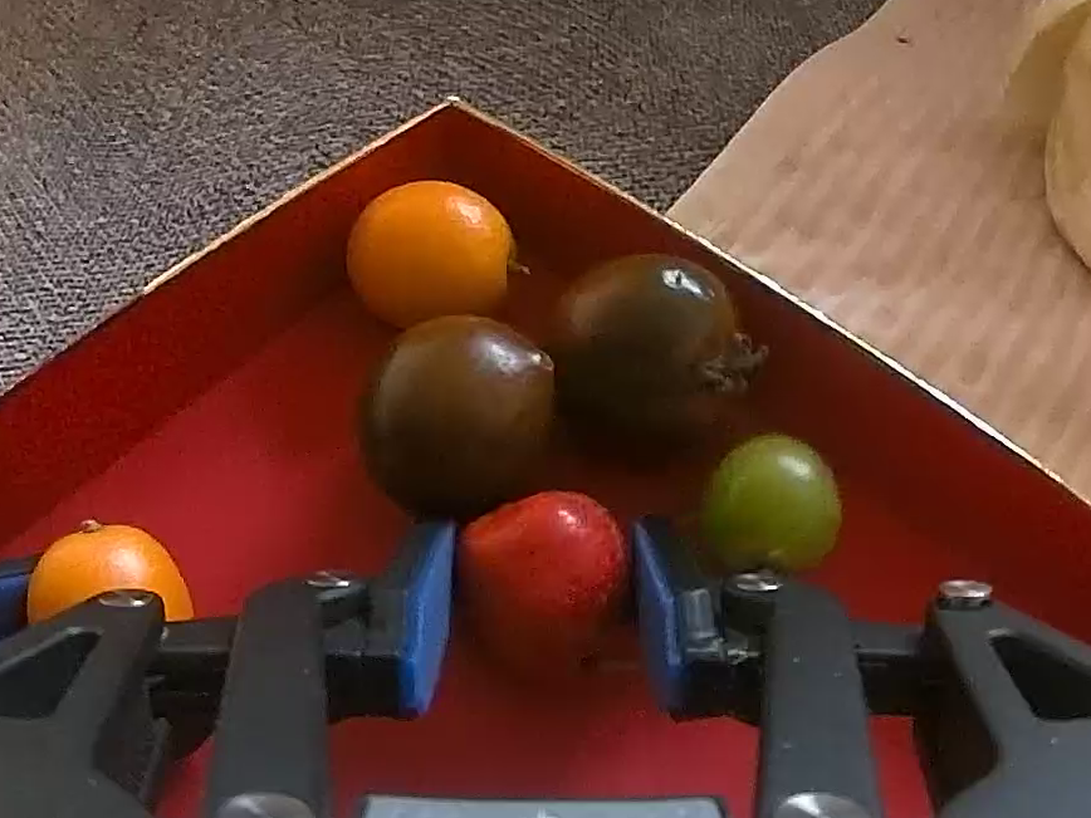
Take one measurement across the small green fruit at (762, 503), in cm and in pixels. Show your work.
Real size ≈ 2.6 cm
Edges: (701, 502), (843, 505)
Apparent size = √((843 - 701)² + (505 - 502)²) = 142 px
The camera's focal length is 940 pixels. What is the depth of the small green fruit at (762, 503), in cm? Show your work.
Depth = focal length × real size / apparent size = 940 × 2.6 / 142 = 17.2 cm
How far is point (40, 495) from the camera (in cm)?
17.5
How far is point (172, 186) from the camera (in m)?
0.251
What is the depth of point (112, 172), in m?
0.259
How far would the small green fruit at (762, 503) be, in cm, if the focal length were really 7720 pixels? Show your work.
Depth = focal length × real size / apparent size = 7720 × 2.6 / 142 = 141.4 cm
